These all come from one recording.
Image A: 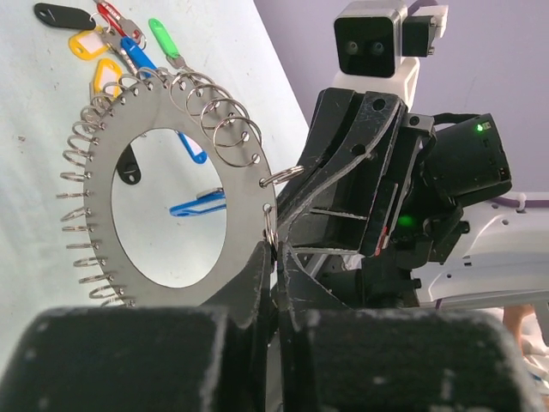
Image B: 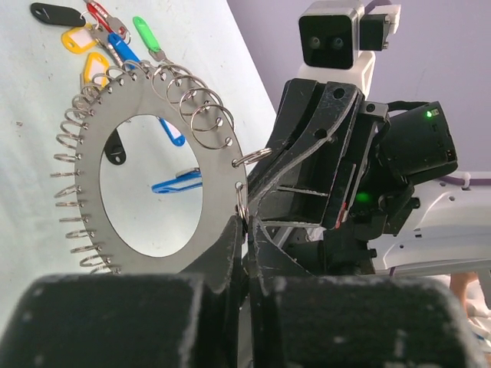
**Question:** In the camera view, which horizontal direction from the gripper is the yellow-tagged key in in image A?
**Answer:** left

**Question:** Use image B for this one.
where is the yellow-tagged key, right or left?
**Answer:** left

